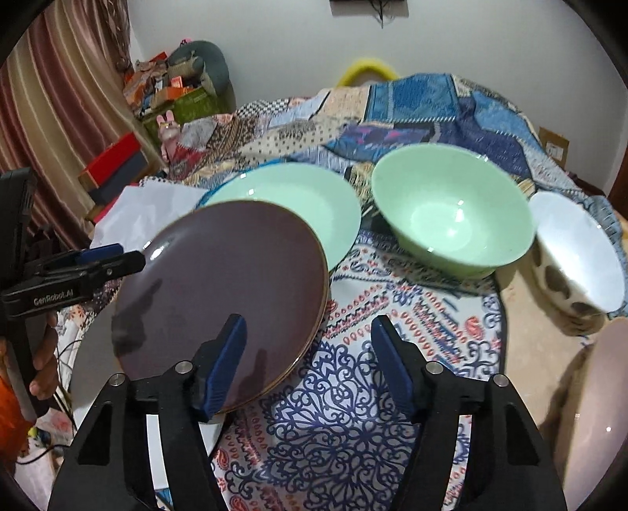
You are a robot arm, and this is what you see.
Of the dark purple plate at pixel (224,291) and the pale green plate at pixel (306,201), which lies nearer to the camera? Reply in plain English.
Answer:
Comparing how far the dark purple plate at pixel (224,291) and the pale green plate at pixel (306,201) are from the camera, the nearer is the dark purple plate.
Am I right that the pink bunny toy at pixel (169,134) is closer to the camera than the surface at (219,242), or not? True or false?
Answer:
False.
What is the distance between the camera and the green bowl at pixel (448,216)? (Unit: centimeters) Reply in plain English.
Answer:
The green bowl at pixel (448,216) sits 20 cm from the camera.
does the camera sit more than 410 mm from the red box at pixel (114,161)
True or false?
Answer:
True.
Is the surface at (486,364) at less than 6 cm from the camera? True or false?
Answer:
False.
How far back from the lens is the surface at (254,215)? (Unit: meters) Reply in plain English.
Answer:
The depth of the surface at (254,215) is 0.21 m.
